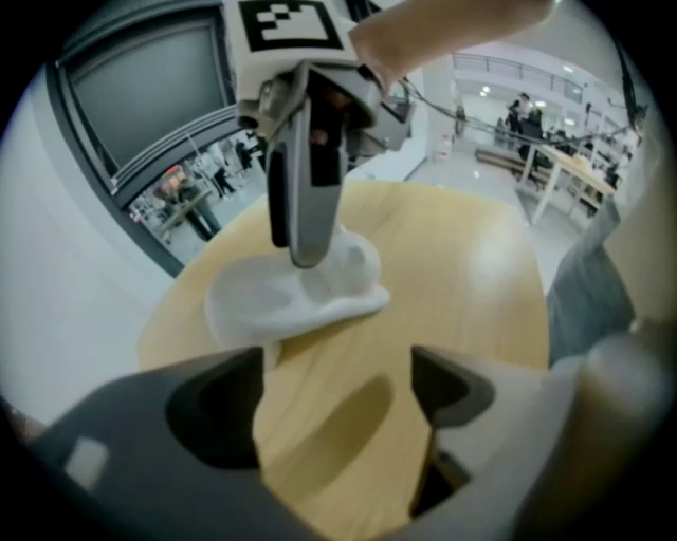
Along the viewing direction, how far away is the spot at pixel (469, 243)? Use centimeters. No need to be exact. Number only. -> 17
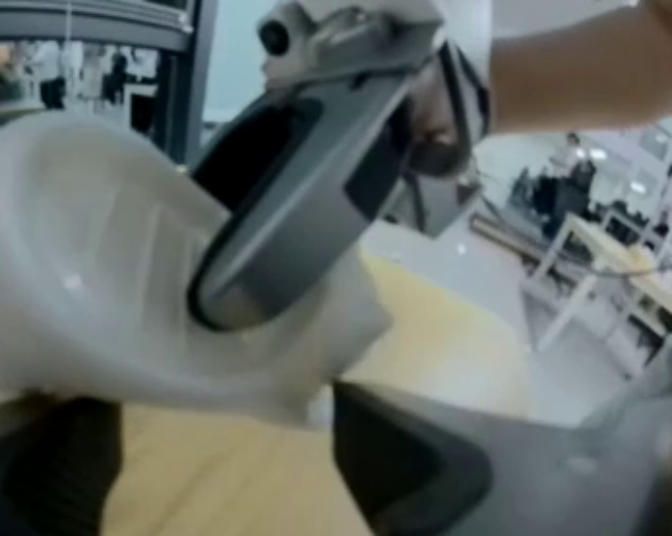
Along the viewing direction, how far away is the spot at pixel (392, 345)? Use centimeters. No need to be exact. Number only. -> 29
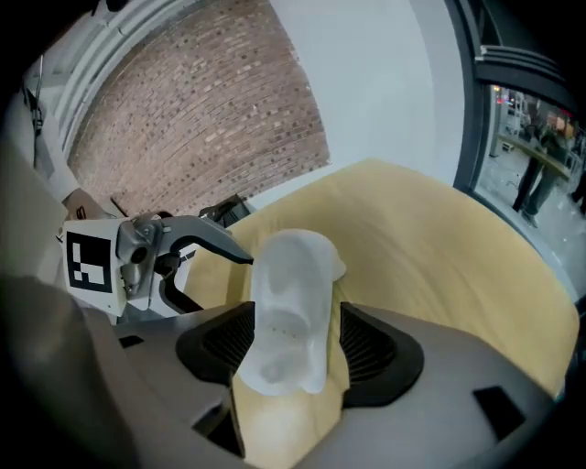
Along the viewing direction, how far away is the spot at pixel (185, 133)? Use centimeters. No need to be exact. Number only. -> 94
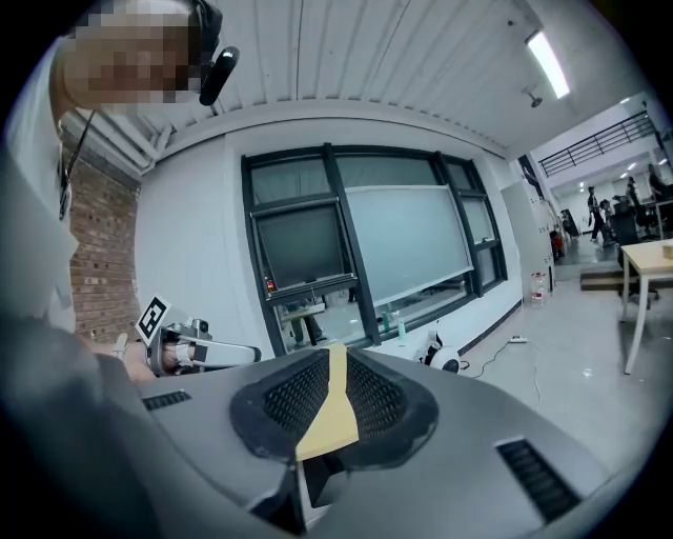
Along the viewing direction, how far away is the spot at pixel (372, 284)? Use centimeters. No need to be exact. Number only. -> 159
